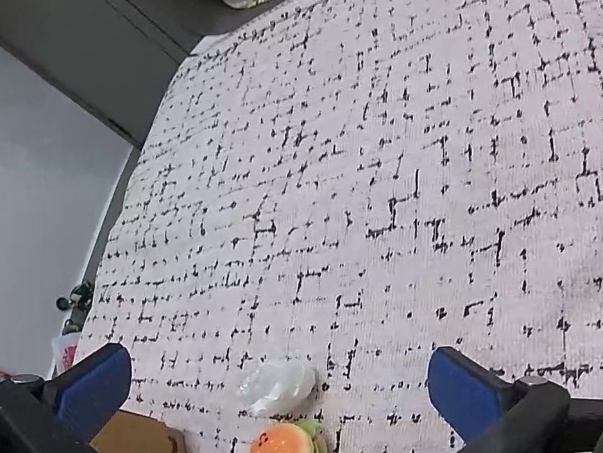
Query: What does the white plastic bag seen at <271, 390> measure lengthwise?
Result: ~46 millimetres
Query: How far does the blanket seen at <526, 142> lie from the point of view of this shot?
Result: ~293 millimetres
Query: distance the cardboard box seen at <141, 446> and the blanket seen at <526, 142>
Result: ~330 millimetres
